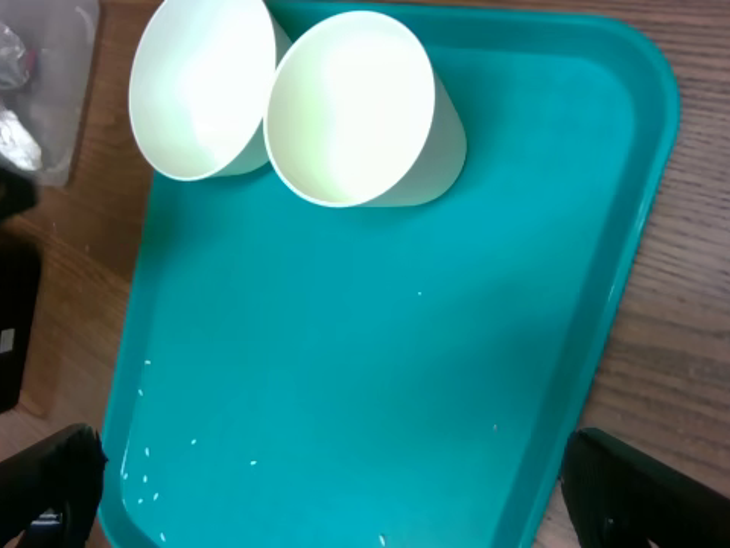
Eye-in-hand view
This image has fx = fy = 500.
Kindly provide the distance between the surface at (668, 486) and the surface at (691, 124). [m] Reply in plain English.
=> The 3D distance between the surface at (668, 486) and the surface at (691, 124) comes to 0.199 metres.
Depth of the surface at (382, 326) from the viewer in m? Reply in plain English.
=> The surface at (382, 326) lies at roughly 0.280 metres from the camera.
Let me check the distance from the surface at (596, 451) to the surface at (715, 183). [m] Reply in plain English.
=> The segment joining the surface at (596, 451) and the surface at (715, 183) has a length of 0.180 metres.
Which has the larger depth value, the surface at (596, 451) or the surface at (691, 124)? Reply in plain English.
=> From the camera's viewpoint, the farther of the surface at (596, 451) and the surface at (691, 124) is the surface at (691, 124).
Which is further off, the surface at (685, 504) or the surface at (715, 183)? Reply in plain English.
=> From the camera's viewpoint, the farther of the surface at (685, 504) and the surface at (715, 183) is the surface at (715, 183).
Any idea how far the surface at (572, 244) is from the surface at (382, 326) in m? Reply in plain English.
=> The distance from the surface at (572, 244) to the surface at (382, 326) is 0.106 metres.
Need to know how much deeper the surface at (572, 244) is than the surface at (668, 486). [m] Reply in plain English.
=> The depth of the surface at (572, 244) exceeds that of the surface at (668, 486) by 0.165 metres.
